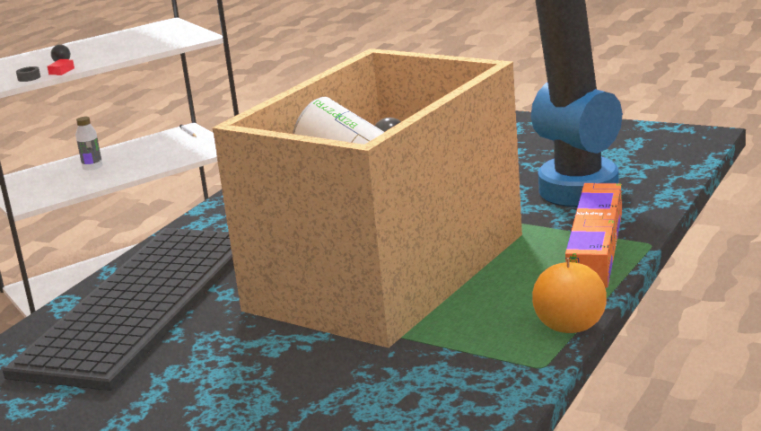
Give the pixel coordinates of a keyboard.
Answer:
(126, 312)

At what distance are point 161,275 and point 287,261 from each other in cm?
21.5

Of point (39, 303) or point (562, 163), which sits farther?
point (39, 303)

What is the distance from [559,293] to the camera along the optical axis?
4.017ft

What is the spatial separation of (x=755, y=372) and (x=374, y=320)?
127.6 centimetres

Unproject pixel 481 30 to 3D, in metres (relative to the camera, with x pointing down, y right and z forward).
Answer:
(-0.715, 0.390, 4.697)

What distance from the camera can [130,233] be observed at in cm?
320.0

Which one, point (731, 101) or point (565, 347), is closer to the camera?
point (565, 347)

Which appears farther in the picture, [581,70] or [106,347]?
[581,70]

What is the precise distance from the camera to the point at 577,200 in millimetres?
1546

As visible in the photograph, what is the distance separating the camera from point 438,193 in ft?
4.285

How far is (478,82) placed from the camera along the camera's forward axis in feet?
4.414

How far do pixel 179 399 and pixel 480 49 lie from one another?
11.082ft

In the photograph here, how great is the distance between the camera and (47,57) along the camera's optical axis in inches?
107.95

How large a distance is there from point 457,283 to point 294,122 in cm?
25.9

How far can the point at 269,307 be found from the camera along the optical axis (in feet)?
4.419

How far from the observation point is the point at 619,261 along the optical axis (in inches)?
55.09

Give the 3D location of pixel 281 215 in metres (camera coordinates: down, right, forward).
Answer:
(0.000, -0.104, 1.281)
